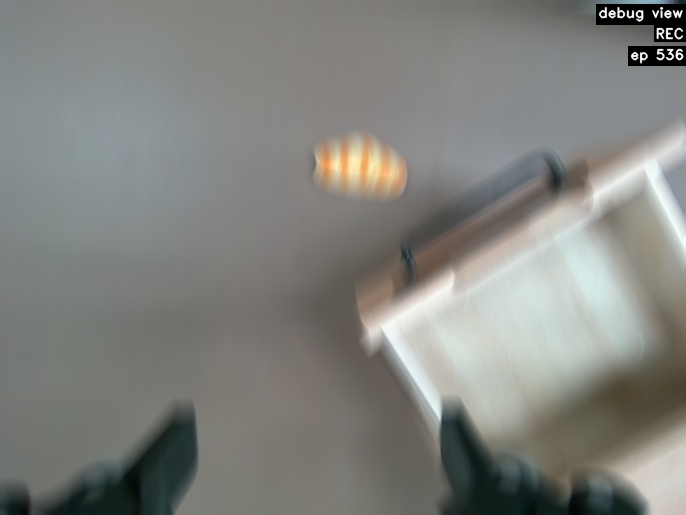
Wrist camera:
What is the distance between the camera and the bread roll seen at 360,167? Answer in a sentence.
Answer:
I'd estimate 0.588 meters.
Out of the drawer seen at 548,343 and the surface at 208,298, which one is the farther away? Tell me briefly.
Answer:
The surface at 208,298.
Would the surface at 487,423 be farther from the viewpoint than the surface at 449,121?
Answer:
no
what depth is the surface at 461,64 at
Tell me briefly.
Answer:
Roughly 0.608 meters from the viewpoint.
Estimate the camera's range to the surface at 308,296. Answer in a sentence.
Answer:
I'd say 0.644 meters.
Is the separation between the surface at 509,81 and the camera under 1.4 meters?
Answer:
yes
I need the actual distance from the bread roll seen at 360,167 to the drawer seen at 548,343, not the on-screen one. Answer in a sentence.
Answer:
My estimate is 0.329 meters.
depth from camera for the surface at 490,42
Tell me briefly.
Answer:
Close to 0.605 meters.
